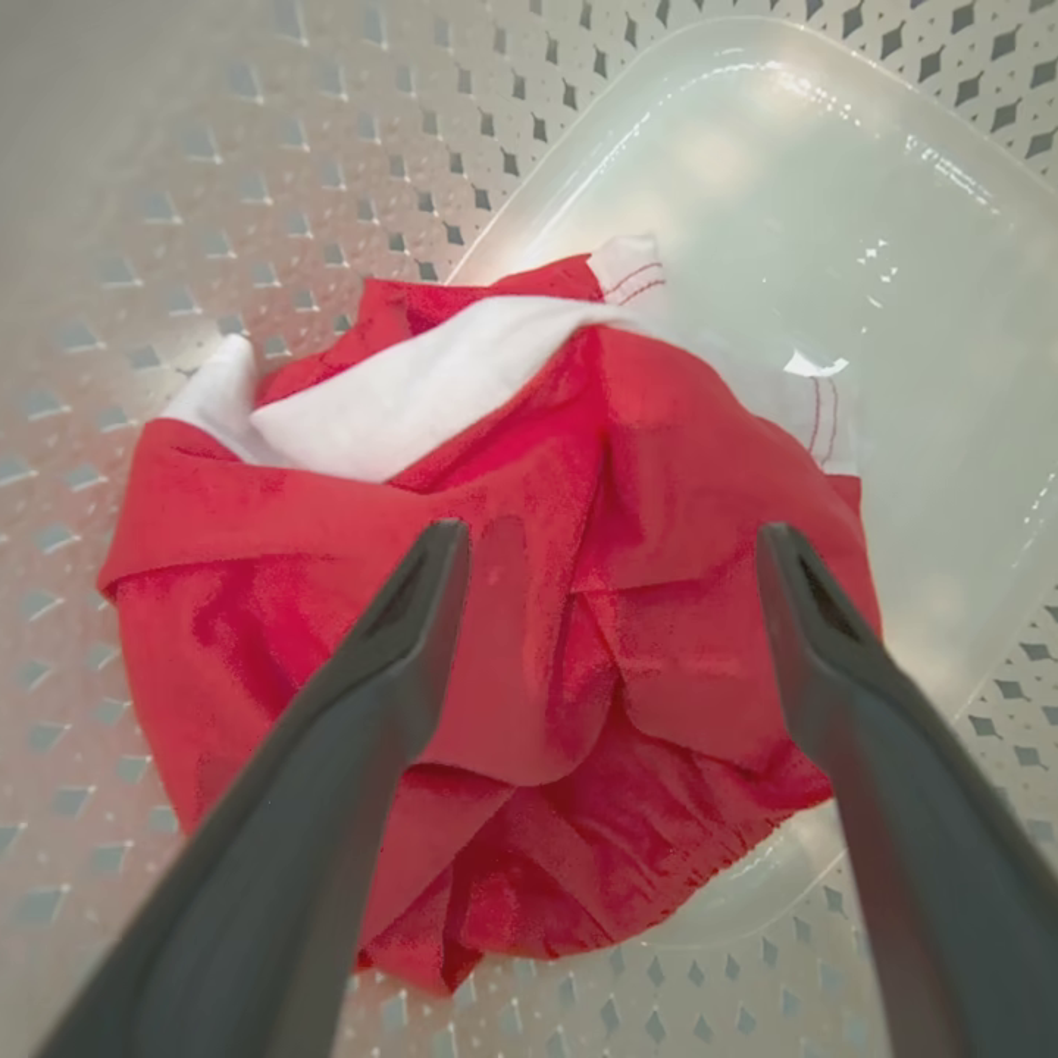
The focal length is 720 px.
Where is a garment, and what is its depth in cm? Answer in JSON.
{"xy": [594, 663], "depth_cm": 15.3}
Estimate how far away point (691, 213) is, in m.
0.221
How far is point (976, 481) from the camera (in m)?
0.223
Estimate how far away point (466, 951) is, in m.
0.166
